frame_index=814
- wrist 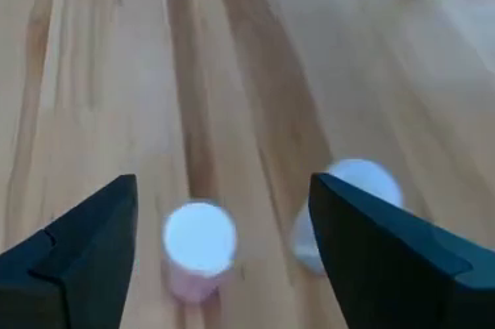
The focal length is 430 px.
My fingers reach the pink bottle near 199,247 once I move 7 mm to the left, 41 mm down and 32 mm forward.
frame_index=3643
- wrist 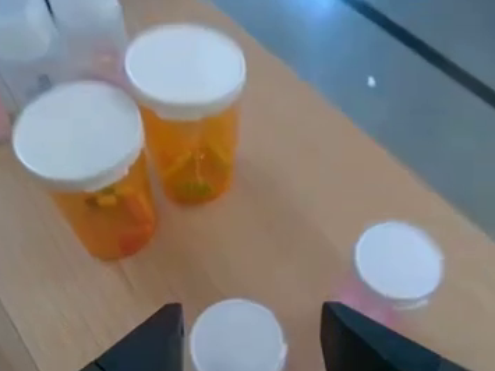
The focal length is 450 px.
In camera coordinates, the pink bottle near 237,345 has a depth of 125 mm.
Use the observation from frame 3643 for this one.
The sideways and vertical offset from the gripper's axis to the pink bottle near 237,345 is 5 mm to the left and 14 mm down.
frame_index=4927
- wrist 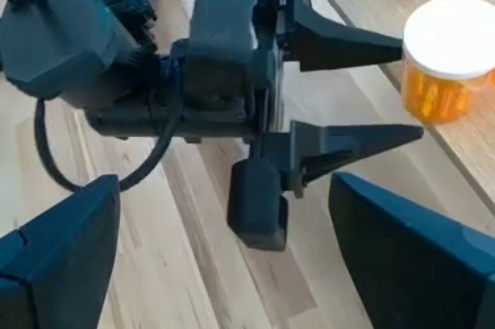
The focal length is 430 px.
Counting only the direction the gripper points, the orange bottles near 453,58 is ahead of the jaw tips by 106 mm.
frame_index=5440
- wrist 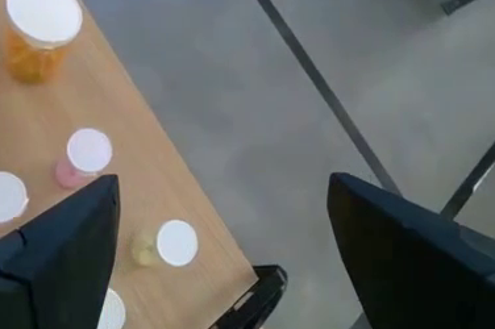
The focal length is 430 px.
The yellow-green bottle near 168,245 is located 153 mm from the end effector's fingertips.
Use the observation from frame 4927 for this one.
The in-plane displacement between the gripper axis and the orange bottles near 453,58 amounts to 116 mm to the right and 12 mm up.
